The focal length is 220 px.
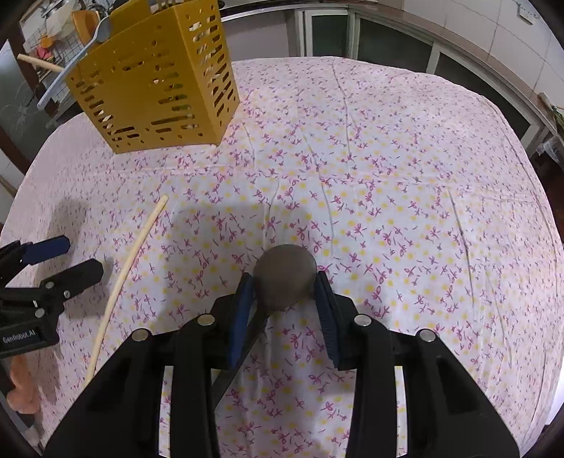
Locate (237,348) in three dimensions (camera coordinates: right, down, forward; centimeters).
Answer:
(-1.6, 4.3, 7.2)

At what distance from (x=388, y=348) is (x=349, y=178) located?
11.8 centimetres

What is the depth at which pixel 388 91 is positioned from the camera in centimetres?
20.0

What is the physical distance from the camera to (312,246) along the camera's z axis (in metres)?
0.132

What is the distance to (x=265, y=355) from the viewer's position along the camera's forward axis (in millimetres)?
107

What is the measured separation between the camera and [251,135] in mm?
178

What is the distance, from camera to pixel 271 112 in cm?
19.1

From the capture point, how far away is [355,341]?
7.0cm

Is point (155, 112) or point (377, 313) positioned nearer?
point (377, 313)

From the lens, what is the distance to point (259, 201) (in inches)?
5.84

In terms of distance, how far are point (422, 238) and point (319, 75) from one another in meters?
0.216

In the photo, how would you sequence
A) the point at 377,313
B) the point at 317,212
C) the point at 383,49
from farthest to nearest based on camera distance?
the point at 383,49 → the point at 317,212 → the point at 377,313

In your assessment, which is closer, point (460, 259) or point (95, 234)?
point (460, 259)

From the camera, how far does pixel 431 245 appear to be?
0.123 metres

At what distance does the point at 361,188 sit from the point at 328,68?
193 mm

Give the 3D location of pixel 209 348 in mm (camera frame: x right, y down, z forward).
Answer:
(-25, 42, 67)

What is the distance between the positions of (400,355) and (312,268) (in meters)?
0.067
